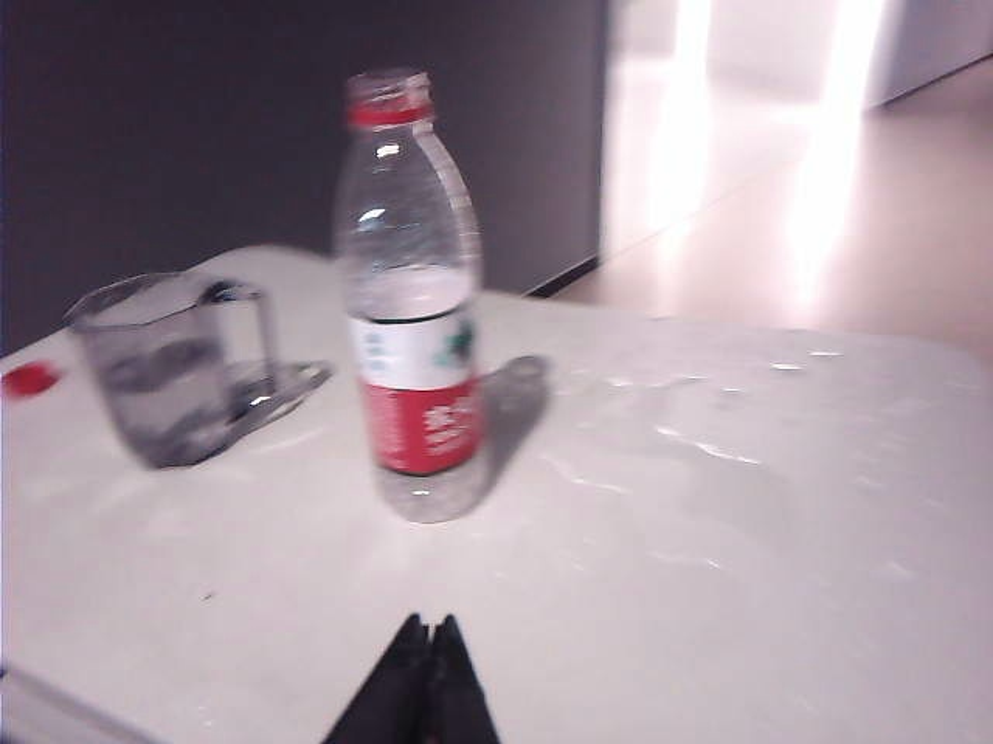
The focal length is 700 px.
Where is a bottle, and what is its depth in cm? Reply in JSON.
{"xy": [405, 220], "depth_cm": 30.2}
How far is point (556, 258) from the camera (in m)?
2.651
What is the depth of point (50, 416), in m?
0.512
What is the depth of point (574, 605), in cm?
34.1
